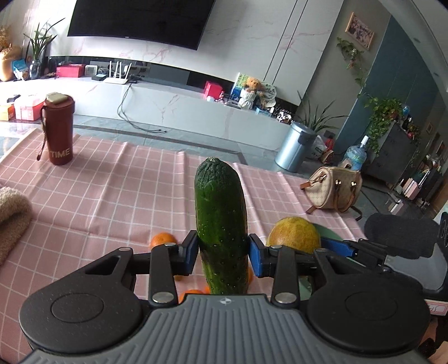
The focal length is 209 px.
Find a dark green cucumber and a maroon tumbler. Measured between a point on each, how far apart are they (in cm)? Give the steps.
Dark green cucumber: pixel (221, 223), depth ≈ 12.7 cm
Maroon tumbler: pixel (59, 131), depth ≈ 34.1 cm
Difference across the image ≈ 39.0 cm
Depth difference = 34.1 - 12.7 = 21.4 cm
Distance = √(difference across the image² + depth difference²) = √(39.0² + 21.4²) = 44.5 cm
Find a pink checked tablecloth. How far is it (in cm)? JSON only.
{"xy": [117, 190], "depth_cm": 40.1}
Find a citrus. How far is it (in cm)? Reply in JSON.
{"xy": [294, 235], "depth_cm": 18.8}
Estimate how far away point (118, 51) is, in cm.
133.8
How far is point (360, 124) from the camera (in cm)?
224.6
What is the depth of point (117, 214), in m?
0.35
